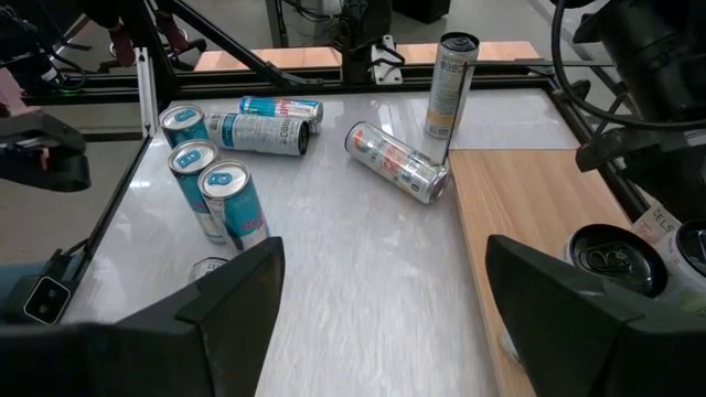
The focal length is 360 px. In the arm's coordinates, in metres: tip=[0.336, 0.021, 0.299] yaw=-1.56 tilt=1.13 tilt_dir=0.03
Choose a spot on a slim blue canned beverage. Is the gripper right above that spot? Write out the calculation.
Slim blue canned beverage: at (226, 186)
Spot straight below the gripper: below the image
Offset right in the image ~ -0.141 m
Offset up in the image ~ 0.193 m
Image right, in the arm's axes = (cos(yaw), sin(yaw)) = (cos(-1.56), sin(-1.56)) = (0.011, -1.000)
Image up, in the arm's axes = (-sin(yaw), cos(yaw)) = (1.000, 0.011)
Move = offset right * image right + offset up * image up = -0.141 * (0.011, -1.000) + 0.193 * (1.000, 0.011) = (0.191, 0.143) m
Goal = tip + move = (0.336, 0.021) + (0.191, 0.143) = (0.527, 0.164) m
Distance to move = sqrt(0.191**2 + 0.143**2) = 0.239 m
Lined up (within 0.02 m)? 0.239 >= 0.02, so no
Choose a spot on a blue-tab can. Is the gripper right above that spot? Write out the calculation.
Blue-tab can: at (194, 154)
Spot straight below the gripper: below the image
Offset right in the image ~ -0.185 m
Offset up in the image ~ 0.237 m
Image right, in the arm's axes = (cos(yaw), sin(yaw)) = (cos(-1.56), sin(-1.56)) = (0.011, -1.000)
Image up, in the arm's axes = (-sin(yaw), cos(yaw)) = (1.000, 0.011)
Move = offset right * image right + offset up * image up = -0.185 * (0.011, -1.000) + 0.237 * (1.000, 0.011) = (0.235, 0.188) m
Goal = tip + move = (0.336, 0.021) + (0.235, 0.188) = (0.571, 0.209) m
Distance to move = sqrt(0.235**2 + 0.188**2) = 0.301 m
Lined up (within 0.02 m)? 0.301 >= 0.02, so no
